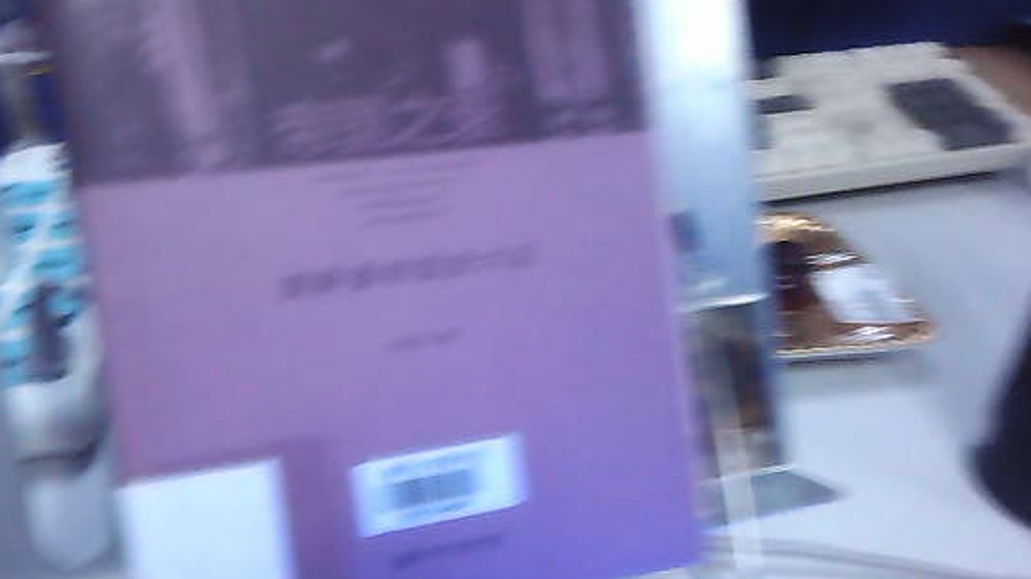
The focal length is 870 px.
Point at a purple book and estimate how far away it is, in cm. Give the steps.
Pixel: (387, 312)
Endpoints: (92, 248), (650, 171)
Size in pixels = sqrt((650 - 92)^2 + (248 - 171)^2) = 563 px
Physical size ≈ 13.5 cm
Distance = focal length * physical size / size in pixels = 870 * 13.5 / 563 = 20.9 cm
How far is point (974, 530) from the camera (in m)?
0.349
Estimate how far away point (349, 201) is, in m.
0.204
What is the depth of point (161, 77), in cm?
19.4
